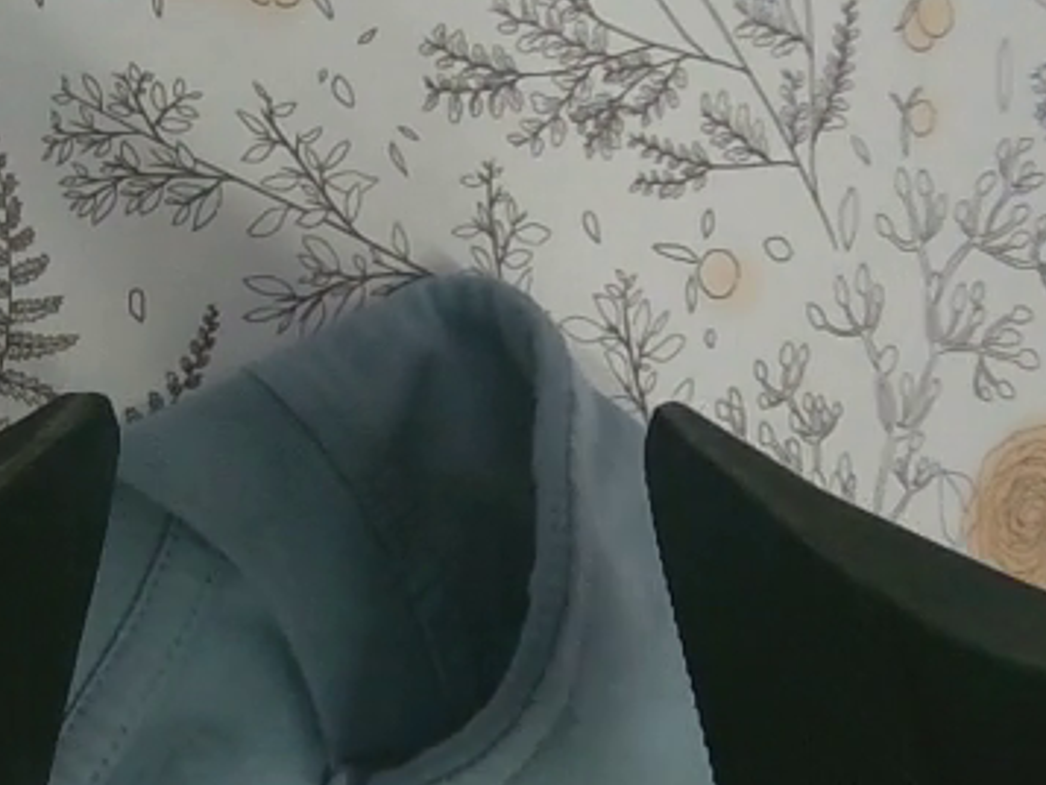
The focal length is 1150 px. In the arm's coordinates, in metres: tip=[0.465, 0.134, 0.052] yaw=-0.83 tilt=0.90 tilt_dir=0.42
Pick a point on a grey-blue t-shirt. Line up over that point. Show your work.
Grey-blue t-shirt: at (382, 739)
Going straight down, the gripper lands at: (312, 403)
Error right in the picture ~ 0.012 m
Error up in the picture ~ -0.054 m
Picture right, in the arm's axes = (cos(yaw), sin(yaw)) = (cos(-0.83), sin(-0.83)) = (0.675, -0.738)
Picture up, in the arm's axes = (-sin(yaw), cos(yaw)) = (0.738, 0.675)
Move = error right * picture right + error up * picture up = 0.012 * (0.675, -0.738) + (-0.054) * (0.738, 0.675) = (-0.032, -0.045) m
New position = tip + move = (0.465, 0.134) + (-0.032, -0.045) = (0.433, 0.089) m
Length of the move = sqrt((-0.032)**2 + (-0.045)**2) = 0.055 m
Already lined up (within 0.02 m)? 0.055 >= 0.02, so no
